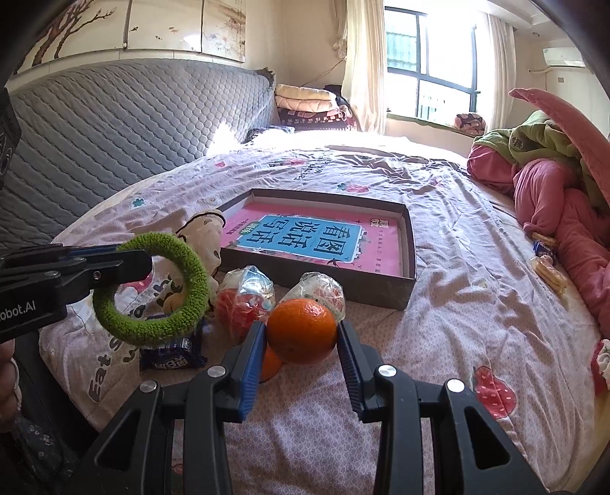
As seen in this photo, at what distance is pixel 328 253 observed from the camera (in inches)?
11.74

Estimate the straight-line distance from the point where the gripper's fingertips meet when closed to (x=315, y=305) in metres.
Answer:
0.020

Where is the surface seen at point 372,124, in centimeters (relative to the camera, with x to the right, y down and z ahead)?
(77.9, -159.8, 219.2)

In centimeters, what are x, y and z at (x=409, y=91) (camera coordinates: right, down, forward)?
(152.6, -250.8, 239.7)

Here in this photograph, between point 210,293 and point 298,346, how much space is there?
10.6 centimetres

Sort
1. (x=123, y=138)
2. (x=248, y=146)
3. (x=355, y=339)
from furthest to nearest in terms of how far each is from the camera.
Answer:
(x=248, y=146)
(x=123, y=138)
(x=355, y=339)

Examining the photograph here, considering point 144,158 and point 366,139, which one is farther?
point 366,139

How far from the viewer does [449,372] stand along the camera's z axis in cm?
15.5

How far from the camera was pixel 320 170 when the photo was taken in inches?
24.80

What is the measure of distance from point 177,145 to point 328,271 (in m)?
0.984

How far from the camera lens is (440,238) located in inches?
13.30

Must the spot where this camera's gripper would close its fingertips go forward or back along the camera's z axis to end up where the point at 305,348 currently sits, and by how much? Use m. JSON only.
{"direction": "back", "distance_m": 0.021}

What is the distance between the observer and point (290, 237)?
1.093ft

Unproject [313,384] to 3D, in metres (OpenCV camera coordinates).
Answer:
(0.008, 0.090, 0.163)

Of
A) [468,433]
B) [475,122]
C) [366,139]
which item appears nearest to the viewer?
[468,433]

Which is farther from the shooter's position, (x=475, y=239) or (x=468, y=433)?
(x=475, y=239)

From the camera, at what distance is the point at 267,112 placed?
150.8cm

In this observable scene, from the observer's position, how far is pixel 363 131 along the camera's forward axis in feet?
7.328

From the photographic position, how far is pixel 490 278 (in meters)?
0.253

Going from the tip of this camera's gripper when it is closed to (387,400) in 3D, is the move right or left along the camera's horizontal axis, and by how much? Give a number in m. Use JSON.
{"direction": "right", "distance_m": 0.027}

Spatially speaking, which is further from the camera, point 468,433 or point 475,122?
point 475,122

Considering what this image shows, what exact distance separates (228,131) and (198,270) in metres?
1.310

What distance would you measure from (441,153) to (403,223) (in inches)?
43.06

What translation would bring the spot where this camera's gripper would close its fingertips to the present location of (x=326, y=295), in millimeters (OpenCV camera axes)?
(16, -15, 45)

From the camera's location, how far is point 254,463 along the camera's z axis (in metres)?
0.112

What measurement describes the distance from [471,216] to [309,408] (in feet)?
1.658

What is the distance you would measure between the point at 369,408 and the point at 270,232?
1.027ft
